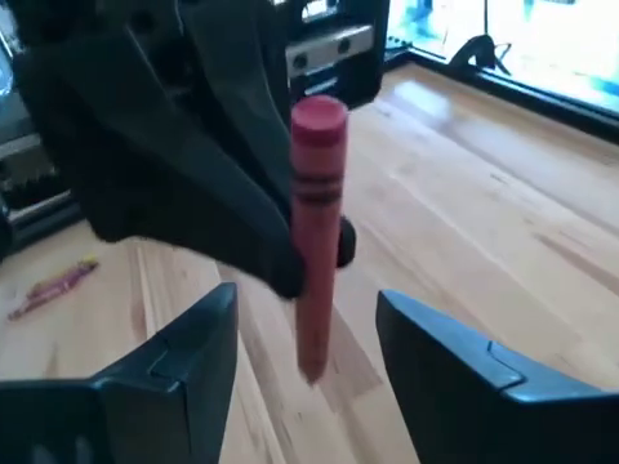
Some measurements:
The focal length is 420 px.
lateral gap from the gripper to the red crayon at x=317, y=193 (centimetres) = 0.4 to the left
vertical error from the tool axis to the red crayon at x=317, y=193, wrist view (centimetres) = 3.8 up
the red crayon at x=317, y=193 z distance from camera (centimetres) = 6.8
